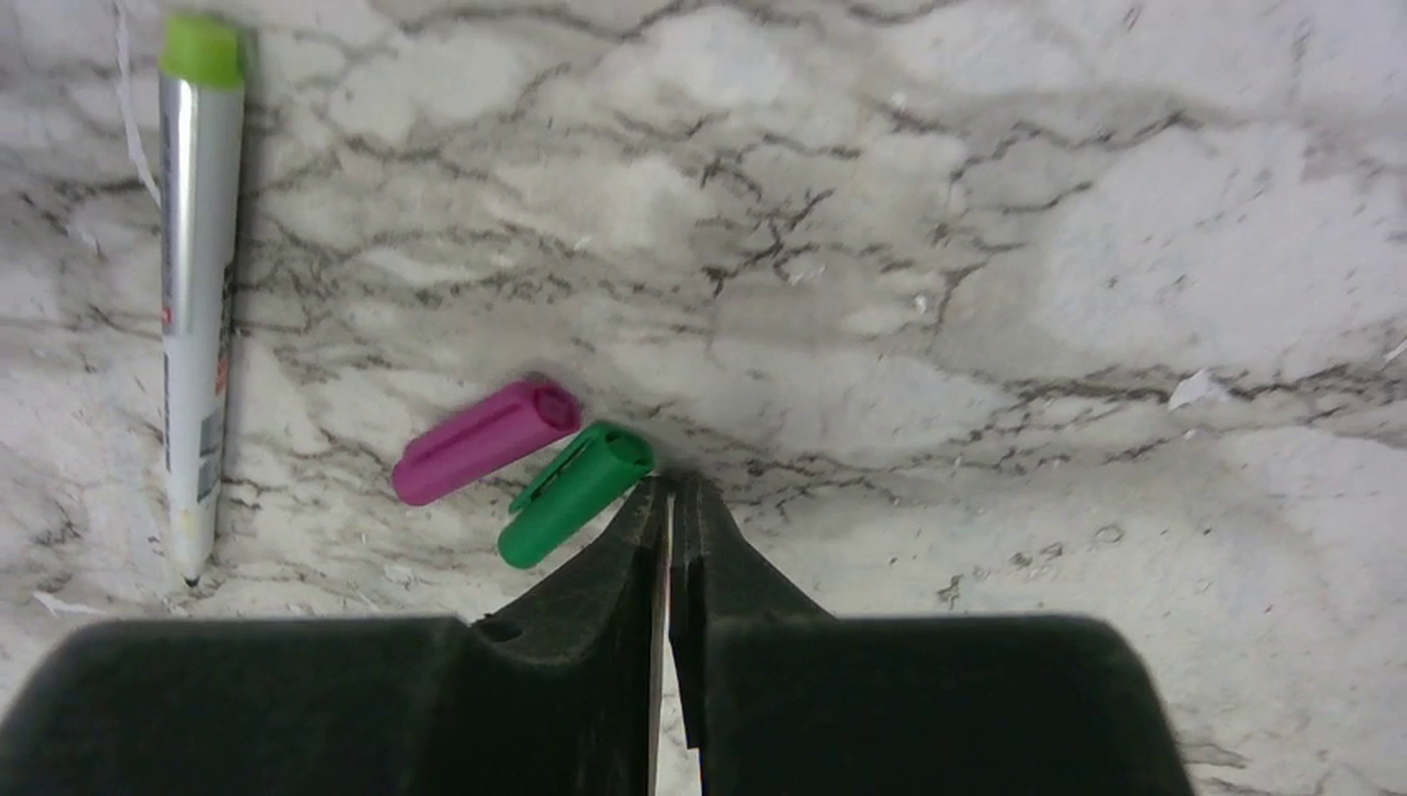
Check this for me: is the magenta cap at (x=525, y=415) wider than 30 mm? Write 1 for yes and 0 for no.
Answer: 0
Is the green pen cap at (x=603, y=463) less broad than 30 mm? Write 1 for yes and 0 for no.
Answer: 1
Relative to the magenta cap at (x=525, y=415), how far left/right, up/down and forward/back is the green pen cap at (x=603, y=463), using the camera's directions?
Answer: Right 14 mm, then down 10 mm, then forward 6 mm
